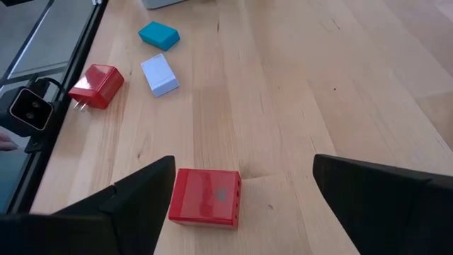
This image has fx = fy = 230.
Compute the distance along the gripper's forward axis from the finger tips to the red plug-like block seen at [207, 190]. Measure in millimeters.
Answer:
67 mm.
In which direction and by how much should the end effector translate sideways to align with the blue block seen at [161, 35] (millimeters)?
Answer:
Left: 112 mm.
Tell me the horizontal and vertical moves to align the end effector with the red plug-like block seen at [207, 190]. Measure in millimeters.
Answer:
Left: 27 mm, then down: 63 mm.
